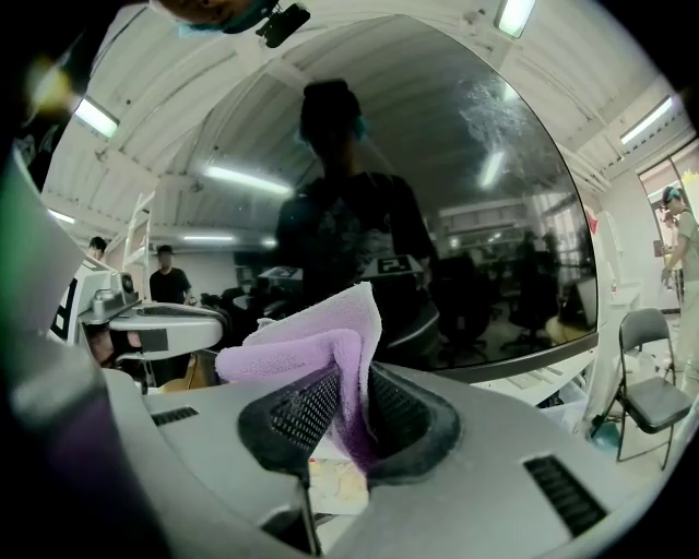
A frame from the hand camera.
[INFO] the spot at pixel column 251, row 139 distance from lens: 1.35 meters
